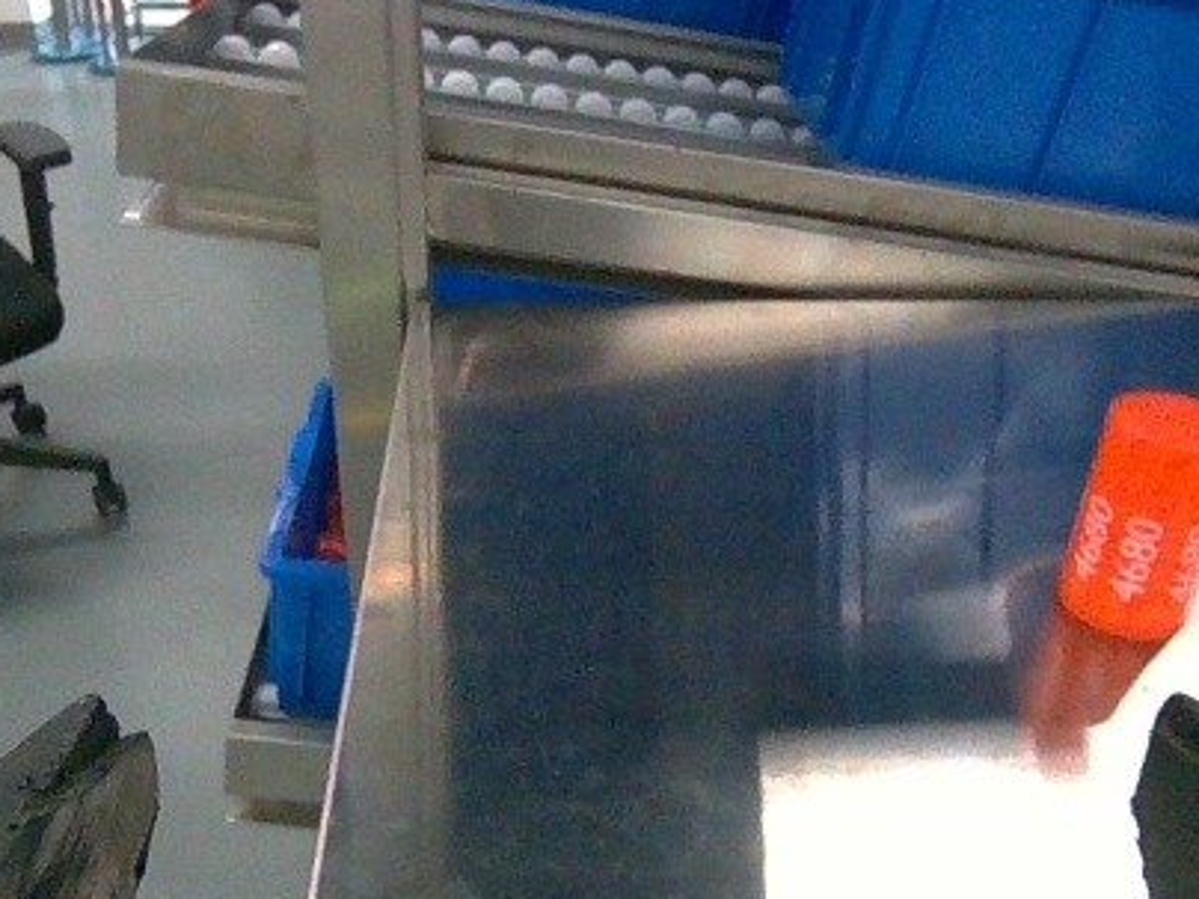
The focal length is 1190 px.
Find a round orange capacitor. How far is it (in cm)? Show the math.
Pixel: (1170, 458)
Edges: (1103, 630), (1191, 397)
Size in the image = sqrt((1191 - 1103)^2 + (630 - 397)^2) = 249 px
Physical size ≈ 9.3 cm
Depth = focal length * physical size / size in the image = 1190 * 9.3 / 249 = 44.4 cm
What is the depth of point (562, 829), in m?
0.36
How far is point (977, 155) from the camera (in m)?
0.81
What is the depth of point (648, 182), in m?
0.77
